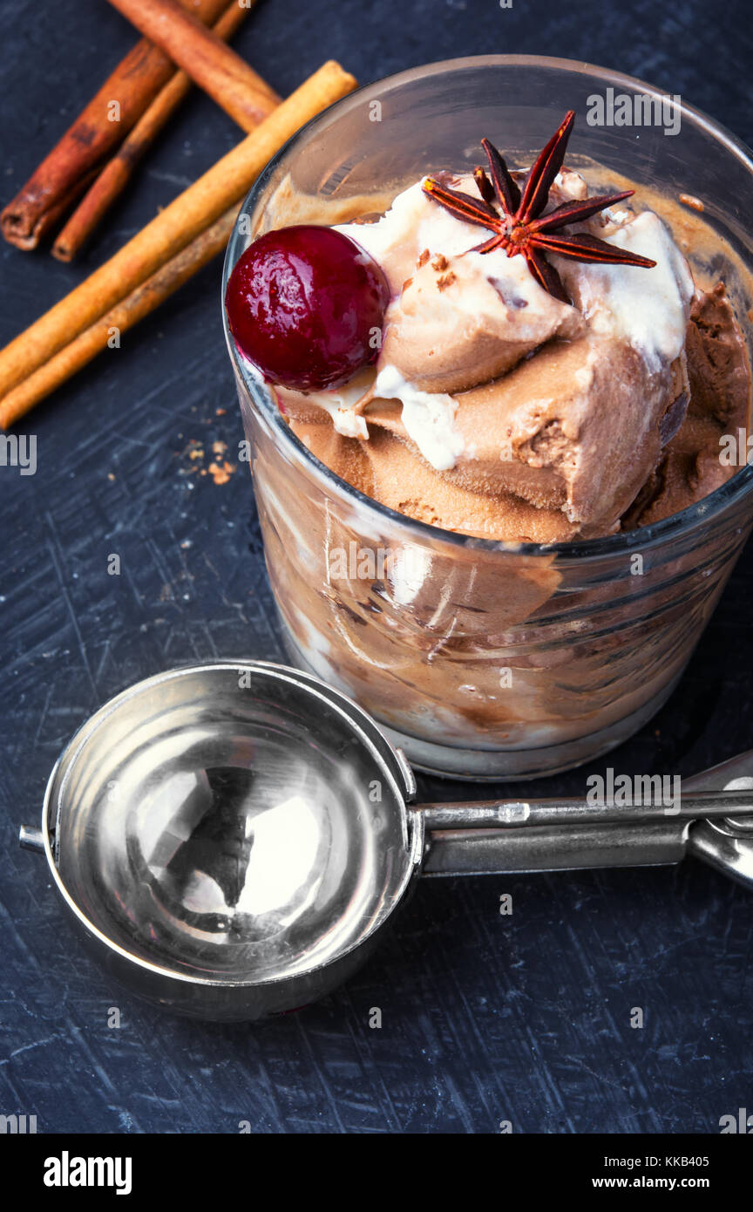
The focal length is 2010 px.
Question: distance from camera to the red cherry at pixel <307, 307> in cm? Digits only.
Answer: 27.3

Question: How much extra distance from the camera does point <120, 8> have compared with the star anise at pixel <531, 216> in cm? Digits only.
Answer: 10.5

Question: Give me the depth of point <628, 899>. [cm] Digits only.
Answer: 33.9

Question: Range to point <105, 428> in cm? Digits only.
Answer: 37.0

